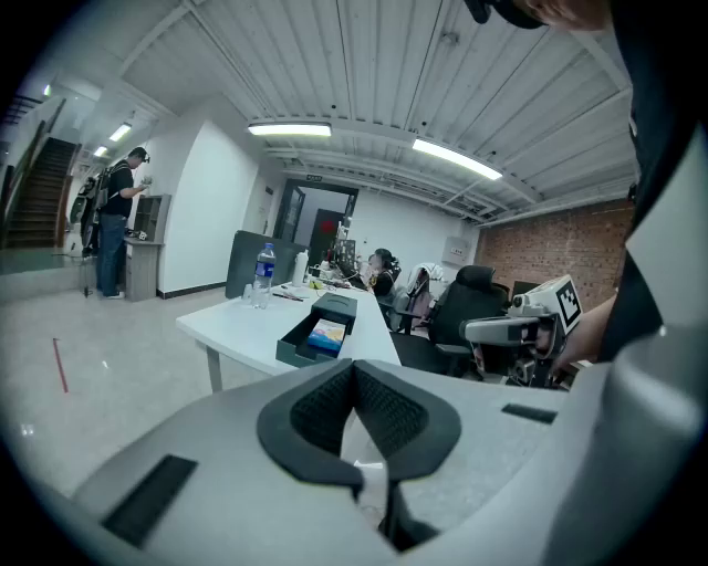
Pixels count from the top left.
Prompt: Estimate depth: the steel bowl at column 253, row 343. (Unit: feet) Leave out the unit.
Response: No steel bowl visible.

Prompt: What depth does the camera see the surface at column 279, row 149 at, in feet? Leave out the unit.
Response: 8.2

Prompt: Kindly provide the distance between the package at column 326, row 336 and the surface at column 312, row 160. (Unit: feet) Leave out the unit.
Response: 12.4

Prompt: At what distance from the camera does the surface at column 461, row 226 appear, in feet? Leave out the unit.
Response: 12.1

